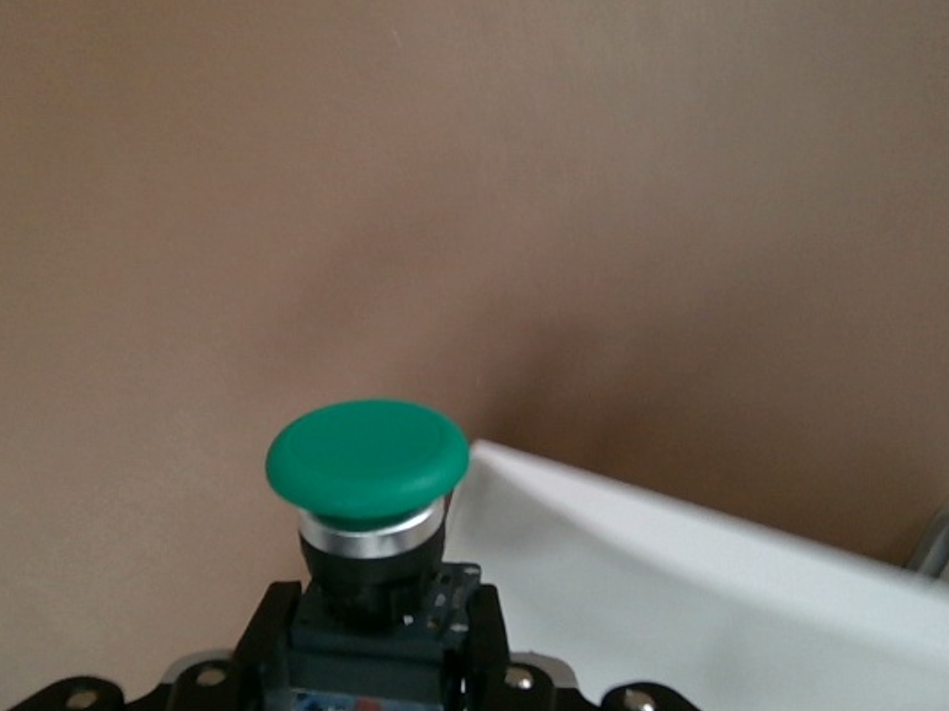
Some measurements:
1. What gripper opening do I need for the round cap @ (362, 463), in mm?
The round cap @ (362, 463): about 37 mm.
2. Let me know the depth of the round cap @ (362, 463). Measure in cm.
Roughly 12.5 cm.
